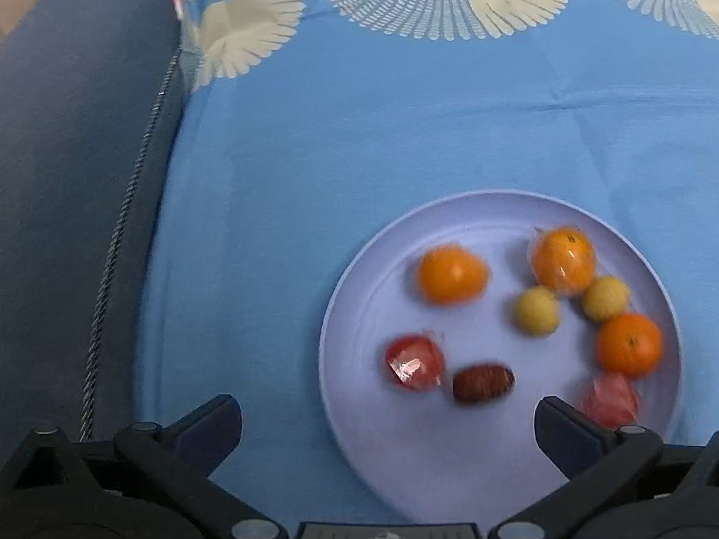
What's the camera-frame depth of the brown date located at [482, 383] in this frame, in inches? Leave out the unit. 8.8
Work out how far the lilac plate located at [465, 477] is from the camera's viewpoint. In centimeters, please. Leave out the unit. 21.6
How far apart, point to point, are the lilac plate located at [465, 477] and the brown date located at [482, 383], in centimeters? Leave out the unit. 5.0
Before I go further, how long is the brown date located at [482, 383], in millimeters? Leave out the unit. 32
